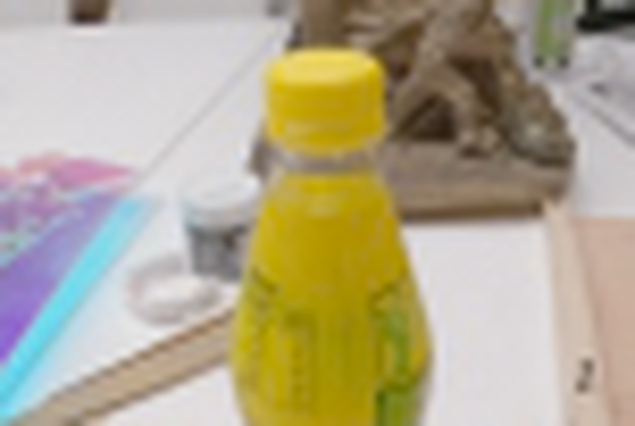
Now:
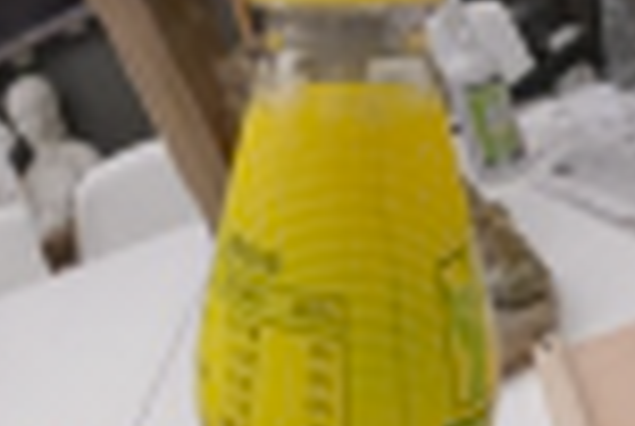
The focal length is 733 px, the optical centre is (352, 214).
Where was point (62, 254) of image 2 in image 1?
[90, 13]
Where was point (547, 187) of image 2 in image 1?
[581, 99]
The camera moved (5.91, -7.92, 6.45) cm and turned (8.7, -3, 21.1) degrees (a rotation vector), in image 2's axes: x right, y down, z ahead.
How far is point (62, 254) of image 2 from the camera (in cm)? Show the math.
In image 1: (90, 13)
Lens distortion: too large to triangulate
Depth ≈ 181.2 cm
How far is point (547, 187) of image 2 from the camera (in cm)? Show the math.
In image 1: (581, 99)
Lens distortion: too large to triangulate
Depth ≈ 75.5 cm
